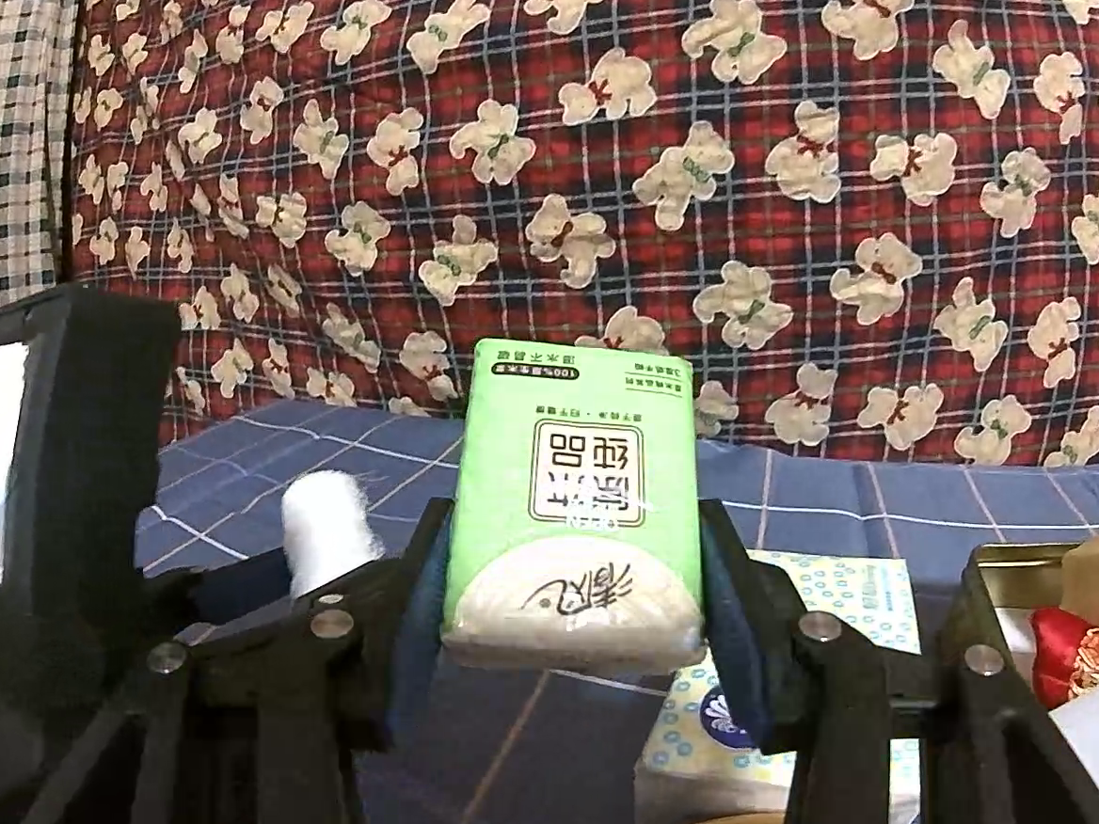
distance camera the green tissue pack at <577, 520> Estimated at 104 millimeters.
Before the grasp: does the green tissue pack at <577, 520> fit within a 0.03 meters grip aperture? no
